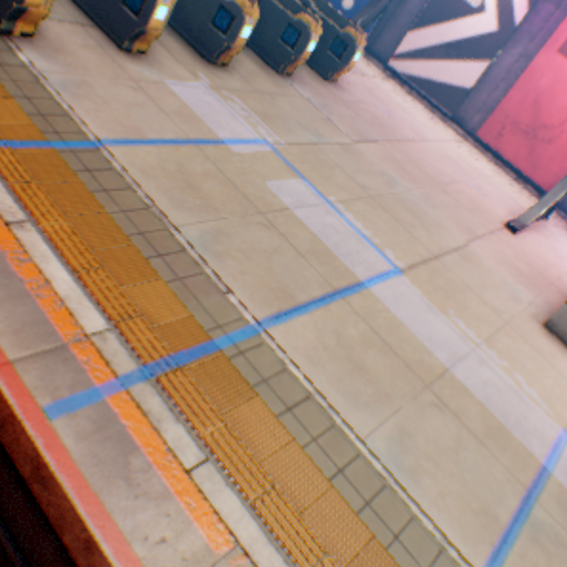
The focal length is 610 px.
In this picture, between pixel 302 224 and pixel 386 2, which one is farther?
pixel 386 2

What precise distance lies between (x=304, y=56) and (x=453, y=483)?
917 centimetres

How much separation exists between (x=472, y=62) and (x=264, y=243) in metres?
11.9

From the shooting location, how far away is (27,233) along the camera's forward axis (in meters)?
5.65

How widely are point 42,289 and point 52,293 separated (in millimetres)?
82

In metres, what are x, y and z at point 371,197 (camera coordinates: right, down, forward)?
(1.52, -1.51, 10.28)

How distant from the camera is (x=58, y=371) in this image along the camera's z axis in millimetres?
4803

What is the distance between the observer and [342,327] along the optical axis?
7.04 meters

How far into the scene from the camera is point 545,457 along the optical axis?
23.6 ft

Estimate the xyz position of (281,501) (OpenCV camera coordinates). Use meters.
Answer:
(0.00, 1.65, 4.95)

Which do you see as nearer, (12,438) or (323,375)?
(12,438)

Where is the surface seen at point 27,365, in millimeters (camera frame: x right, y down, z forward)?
(-1873, 573, 4710)

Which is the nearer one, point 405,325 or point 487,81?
point 405,325

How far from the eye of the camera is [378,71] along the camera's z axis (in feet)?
58.6

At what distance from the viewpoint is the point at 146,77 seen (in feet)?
30.3

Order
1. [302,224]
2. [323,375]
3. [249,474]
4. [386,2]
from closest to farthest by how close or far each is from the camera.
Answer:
[249,474] < [323,375] < [302,224] < [386,2]

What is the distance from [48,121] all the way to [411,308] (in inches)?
200

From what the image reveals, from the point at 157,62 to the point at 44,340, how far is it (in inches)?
254

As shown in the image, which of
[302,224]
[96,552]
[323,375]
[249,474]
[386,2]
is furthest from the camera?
[386,2]

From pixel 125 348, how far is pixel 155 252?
1.39 m

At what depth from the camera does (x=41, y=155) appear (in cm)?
657

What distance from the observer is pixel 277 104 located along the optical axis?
1133 centimetres

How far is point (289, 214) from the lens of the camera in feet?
27.4
